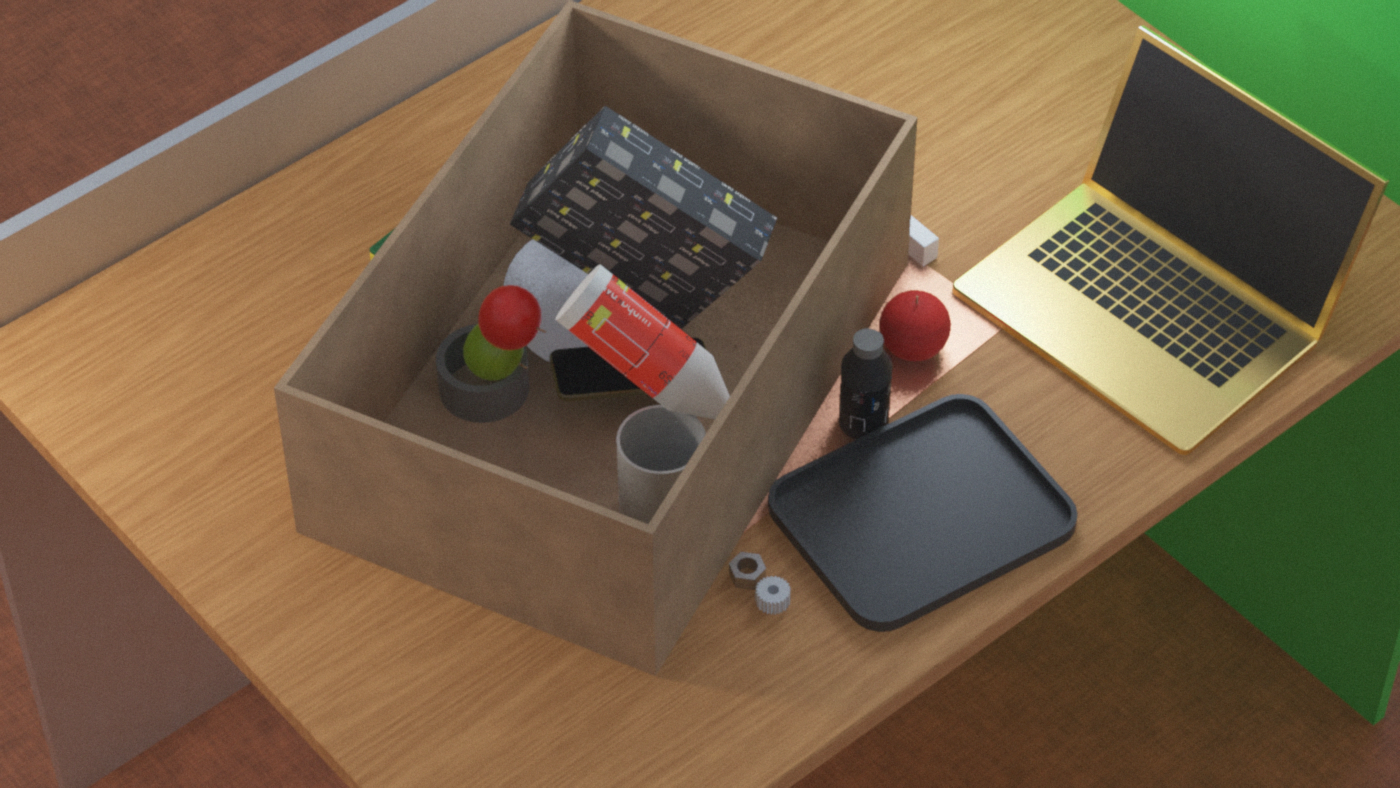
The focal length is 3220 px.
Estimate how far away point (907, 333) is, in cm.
330.4
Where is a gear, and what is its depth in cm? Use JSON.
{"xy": [773, 595], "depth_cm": 313.2}
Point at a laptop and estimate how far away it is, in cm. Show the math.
Position in the image: (1184, 250)
Endpoints: (1084, 386), (1278, 111)
Size in pixels = sqrt((1278 - 1084)**2 + (386 - 111)**2) = 337 px
Real size ~ 34.6 cm
Depth = focal length * real size / size in pixels = 3220 * 34.6 / 337 = 330.6 cm
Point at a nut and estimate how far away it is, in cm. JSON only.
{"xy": [743, 563], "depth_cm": 317.1}
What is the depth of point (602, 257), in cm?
327.8
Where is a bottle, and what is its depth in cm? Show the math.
Position in the image: (644, 345)
Endpoints: (575, 290), (721, 408)
Size in pixels = sqrt((721 - 575)**2 + (408 - 290)**2) = 188 px
Real size ~ 18.5 cm
Depth = focal length * real size / size in pixels = 3220 * 18.5 / 188 = 316.9 cm
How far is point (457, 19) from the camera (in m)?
3.592
